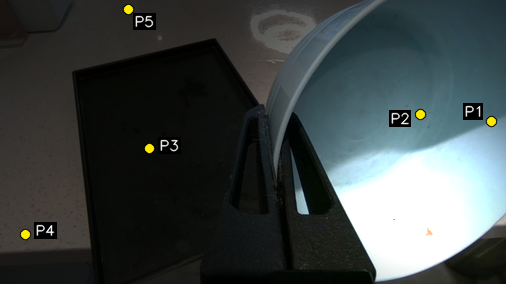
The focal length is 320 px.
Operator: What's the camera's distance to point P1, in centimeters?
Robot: About 18.4 cm from the camera.
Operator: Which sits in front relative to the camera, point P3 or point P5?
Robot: Point P3 is nearer the lens.
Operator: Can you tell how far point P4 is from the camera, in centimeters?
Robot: Depth: 33.8 cm.
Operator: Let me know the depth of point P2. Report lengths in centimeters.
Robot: Around 20.7 cm.
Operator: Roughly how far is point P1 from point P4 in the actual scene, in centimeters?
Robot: Somewhere around 42.8 cm.
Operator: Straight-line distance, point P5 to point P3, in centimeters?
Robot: Just about 41.3 cm.
